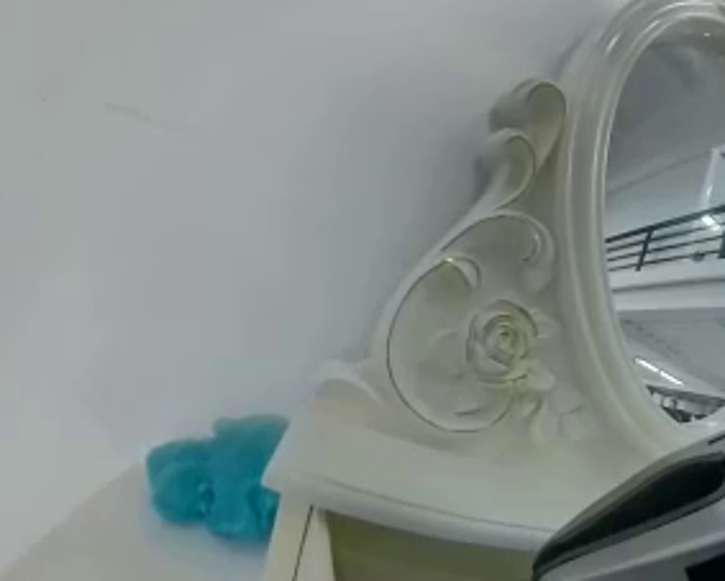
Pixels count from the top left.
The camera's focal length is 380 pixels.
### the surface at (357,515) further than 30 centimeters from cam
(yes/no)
No.

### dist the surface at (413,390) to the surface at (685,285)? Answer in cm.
37.8

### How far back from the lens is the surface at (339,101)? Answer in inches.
13.8

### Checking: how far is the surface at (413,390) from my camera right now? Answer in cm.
28.2

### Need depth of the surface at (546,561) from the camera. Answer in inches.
4.0

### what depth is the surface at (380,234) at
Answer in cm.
33.9

